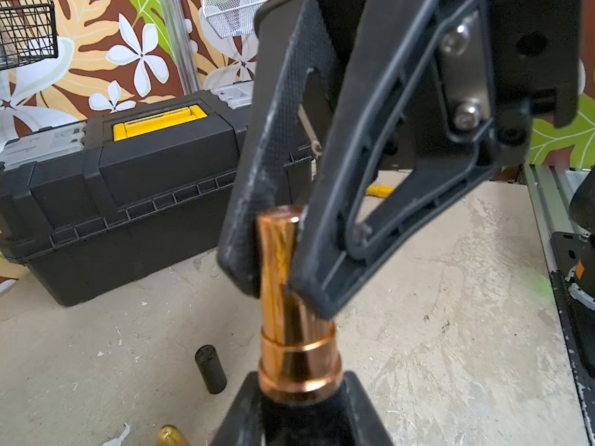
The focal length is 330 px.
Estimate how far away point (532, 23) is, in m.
0.09
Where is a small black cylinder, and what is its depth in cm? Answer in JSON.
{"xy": [207, 359], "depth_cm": 30.3}
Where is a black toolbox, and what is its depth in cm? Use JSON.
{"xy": [108, 192], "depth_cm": 39.0}
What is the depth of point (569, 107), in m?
0.10
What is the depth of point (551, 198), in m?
0.52
